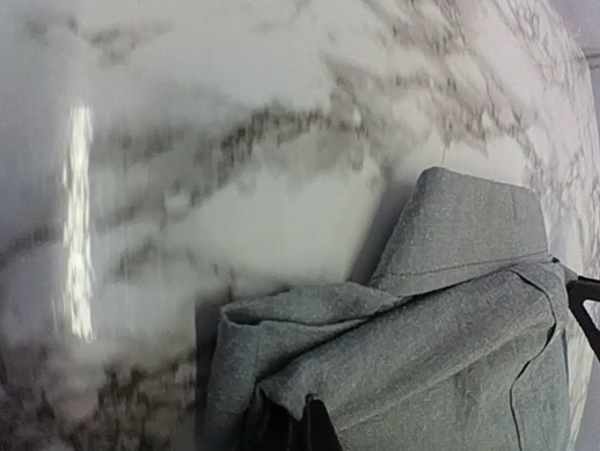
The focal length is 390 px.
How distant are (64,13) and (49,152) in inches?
1.26

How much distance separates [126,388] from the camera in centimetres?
7.8

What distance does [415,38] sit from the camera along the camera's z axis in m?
0.15

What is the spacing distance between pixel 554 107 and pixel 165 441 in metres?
0.37

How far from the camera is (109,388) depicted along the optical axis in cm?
7.6

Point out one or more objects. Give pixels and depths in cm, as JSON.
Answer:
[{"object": "collar", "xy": [463, 219], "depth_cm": 14.2}]

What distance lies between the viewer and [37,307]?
0.219 ft

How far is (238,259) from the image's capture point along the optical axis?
9.7 cm

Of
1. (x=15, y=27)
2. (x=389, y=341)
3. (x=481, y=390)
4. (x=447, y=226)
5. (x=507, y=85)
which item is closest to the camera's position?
(x=15, y=27)

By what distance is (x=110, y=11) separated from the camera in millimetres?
74

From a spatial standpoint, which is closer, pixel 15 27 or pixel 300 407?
pixel 15 27

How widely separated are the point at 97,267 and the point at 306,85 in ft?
0.25

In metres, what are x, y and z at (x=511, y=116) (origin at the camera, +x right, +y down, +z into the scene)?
(0.133, -0.067, 0.214)

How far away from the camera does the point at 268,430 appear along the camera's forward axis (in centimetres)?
7.7

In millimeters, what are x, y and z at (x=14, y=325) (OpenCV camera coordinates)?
(-58, 21, 63)

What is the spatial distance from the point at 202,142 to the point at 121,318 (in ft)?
0.15

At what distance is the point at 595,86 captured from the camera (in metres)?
0.52

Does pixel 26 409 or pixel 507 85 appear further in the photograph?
pixel 507 85
